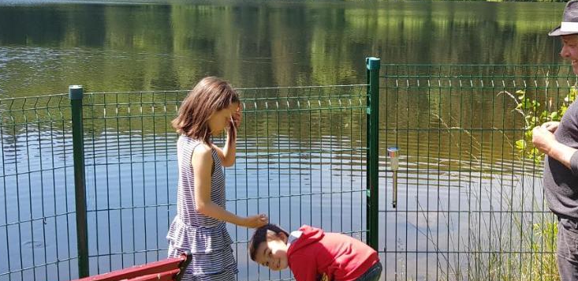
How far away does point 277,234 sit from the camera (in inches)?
161

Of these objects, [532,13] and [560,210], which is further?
[532,13]

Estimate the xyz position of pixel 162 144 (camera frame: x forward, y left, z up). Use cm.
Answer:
(1338, 202, -7)

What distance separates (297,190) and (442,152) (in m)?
3.51

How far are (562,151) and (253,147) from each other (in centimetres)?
985

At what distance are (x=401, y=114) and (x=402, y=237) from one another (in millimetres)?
8229

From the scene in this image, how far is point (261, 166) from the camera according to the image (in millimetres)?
11281

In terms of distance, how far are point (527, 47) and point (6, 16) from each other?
98.5 ft

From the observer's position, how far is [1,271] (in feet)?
28.2

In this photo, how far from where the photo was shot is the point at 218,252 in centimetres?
433

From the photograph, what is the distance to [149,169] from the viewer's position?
1096 centimetres

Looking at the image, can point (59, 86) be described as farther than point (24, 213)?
Yes

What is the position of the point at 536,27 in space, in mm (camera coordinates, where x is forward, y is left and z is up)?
(41207, -12779, 5841)

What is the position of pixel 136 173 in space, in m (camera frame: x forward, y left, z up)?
(11.03, 2.00, -0.43)

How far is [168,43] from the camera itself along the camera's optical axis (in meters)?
33.4

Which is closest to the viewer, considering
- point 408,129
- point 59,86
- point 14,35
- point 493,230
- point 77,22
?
point 408,129

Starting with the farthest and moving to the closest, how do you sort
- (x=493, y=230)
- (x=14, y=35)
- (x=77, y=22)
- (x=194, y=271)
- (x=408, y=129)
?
(x=77, y=22) → (x=14, y=35) → (x=493, y=230) → (x=408, y=129) → (x=194, y=271)

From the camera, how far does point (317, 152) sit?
1255cm

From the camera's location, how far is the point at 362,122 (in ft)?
45.8

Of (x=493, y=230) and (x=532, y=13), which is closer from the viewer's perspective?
(x=493, y=230)

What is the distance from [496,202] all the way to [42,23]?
37.1 m

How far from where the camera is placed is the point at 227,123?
4274mm

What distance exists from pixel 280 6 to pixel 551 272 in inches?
2369
